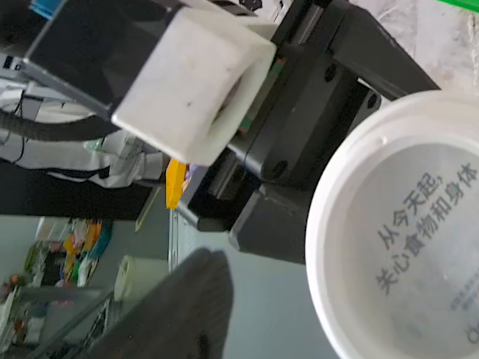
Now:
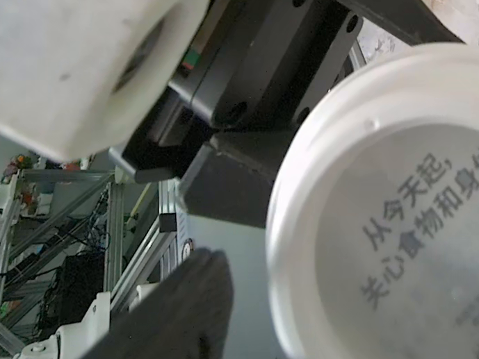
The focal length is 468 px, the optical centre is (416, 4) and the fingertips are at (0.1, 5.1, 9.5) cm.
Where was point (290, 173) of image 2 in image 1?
[324, 184]
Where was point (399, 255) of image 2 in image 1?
[405, 253]
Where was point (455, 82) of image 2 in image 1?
[443, 113]
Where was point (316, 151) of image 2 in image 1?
[342, 164]
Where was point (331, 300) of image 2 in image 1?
[355, 286]
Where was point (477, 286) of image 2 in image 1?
[465, 276]
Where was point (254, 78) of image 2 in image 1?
[293, 141]
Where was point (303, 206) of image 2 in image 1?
[332, 202]
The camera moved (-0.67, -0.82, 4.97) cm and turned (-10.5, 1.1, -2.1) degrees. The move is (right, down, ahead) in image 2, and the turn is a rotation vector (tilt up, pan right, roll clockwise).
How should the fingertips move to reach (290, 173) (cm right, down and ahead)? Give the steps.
Same point in image 1: (324, 184)
Lens distortion: small
Corrected for the turn = (324, 184) rotated by (10.5, -1.1, 2.1) degrees = (315, 88)
Disparity in y = 88 - 173 = -85 px
Pixels from centre = 88 - 4 = 84 px
Depth = (focal length * move down - pixels from centre * move ahead) / disparity = (468 * (-0.82) - 84 * 4.97) / (-85) = (-383.76 - 417.48) / (-85) = -801.24 / (-85) = 9.4 cm
Right of the camera ~ -2.5 cm
Down from the camera ~ 3.2 cm
Offset = (right, down, depth) - fingertips = (-2.5, 3.2, 9.4) - (0.1, 5.1, 9.5) = (-2.6, -1.9, -0.1) cm
Is that point where the fingertips would close? maybe
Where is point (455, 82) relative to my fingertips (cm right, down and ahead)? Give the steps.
Same point in image 1: (443, 113)
Lens distortion: small, but non-square pixels can throw off triangulation
Depth ~ 8.4 cm
Right of the camera = (x - centre x) * depth / focal length = (455 - 416) * 8.4 / 468 = 0.7 cm
Down from the camera = (y - centre y) * depth / focal length = (82 - 4) * 8.4 / 468 = 1.4 cm
Offset = (right, down, depth) - fingertips = (0.7, 1.4, 8.4) - (0.1, 5.1, 9.5) = (0.6, -3.7, -1.1) cm
Is that point where the fingertips would close? no
